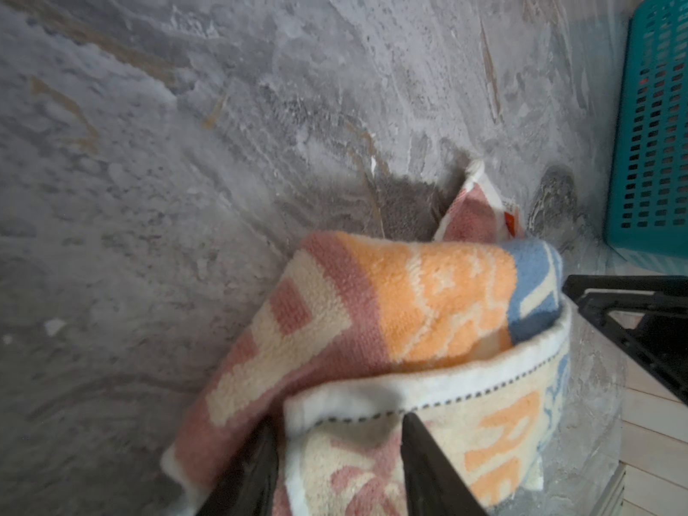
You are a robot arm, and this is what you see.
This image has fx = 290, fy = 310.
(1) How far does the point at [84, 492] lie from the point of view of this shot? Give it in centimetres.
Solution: Approximately 7.0 cm.
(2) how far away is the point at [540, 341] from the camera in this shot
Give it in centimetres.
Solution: That's 13.1 cm.
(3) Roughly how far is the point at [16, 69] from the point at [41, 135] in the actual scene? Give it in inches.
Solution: roughly 0.5 in
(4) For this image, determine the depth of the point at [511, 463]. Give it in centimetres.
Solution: About 14.1 cm from the camera.
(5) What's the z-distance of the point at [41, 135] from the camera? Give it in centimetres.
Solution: Close to 6.3 cm.
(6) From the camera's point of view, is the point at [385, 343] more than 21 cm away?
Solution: no
